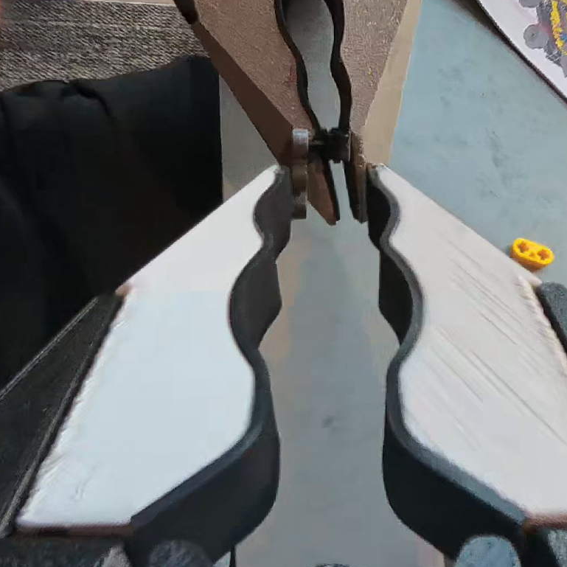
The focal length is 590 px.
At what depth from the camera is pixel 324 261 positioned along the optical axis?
0.20m

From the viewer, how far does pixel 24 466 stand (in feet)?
0.24

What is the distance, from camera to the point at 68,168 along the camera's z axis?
31.2cm

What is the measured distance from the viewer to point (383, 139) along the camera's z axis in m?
0.15

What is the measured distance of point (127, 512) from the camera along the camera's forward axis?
68 millimetres

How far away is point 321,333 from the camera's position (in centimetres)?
19.5

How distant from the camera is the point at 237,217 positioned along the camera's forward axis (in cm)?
11.4

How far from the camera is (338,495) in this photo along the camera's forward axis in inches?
6.99

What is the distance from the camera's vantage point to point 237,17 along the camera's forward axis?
0.15 m
